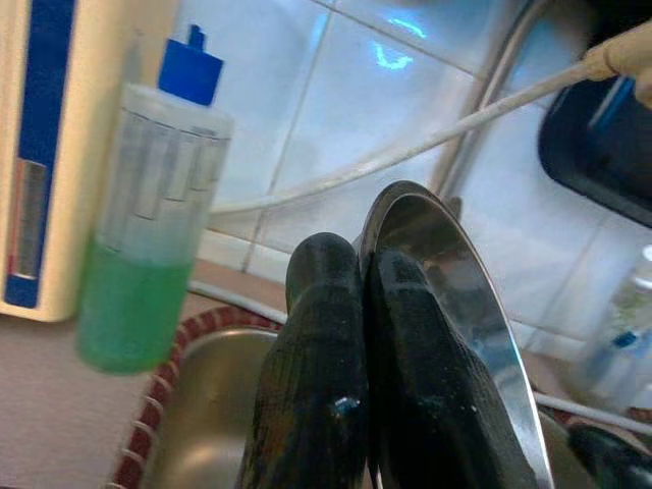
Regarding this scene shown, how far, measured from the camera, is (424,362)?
61mm

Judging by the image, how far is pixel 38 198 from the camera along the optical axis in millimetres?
213

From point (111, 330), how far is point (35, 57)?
0.147 meters

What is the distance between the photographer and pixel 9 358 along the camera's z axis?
0.772ft

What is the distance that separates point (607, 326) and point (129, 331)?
0.466 m

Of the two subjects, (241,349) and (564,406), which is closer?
(241,349)

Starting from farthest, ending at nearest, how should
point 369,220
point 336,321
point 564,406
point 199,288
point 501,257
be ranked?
point 501,257 > point 564,406 > point 199,288 > point 369,220 > point 336,321

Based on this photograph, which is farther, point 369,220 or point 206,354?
point 206,354

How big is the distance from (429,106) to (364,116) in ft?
0.218

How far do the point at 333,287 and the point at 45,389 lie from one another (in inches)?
9.06

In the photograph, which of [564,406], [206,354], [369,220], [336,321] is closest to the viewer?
[336,321]

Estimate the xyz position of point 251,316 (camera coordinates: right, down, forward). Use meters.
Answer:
(-0.070, 0.064, 0.370)

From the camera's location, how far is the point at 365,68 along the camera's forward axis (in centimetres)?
38.5

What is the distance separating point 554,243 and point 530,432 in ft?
1.107

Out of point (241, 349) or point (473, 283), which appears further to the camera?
point (241, 349)

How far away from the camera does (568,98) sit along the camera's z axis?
40.1 centimetres

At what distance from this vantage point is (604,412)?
16.94 inches

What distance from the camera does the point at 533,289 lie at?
1.639ft

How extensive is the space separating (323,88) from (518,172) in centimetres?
22.8

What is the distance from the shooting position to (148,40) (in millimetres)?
232

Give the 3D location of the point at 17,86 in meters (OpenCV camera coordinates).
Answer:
(-0.146, -0.075, 0.192)

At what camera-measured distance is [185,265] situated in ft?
0.813

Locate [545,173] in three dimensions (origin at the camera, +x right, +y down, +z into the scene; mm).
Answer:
(238, -79, 447)
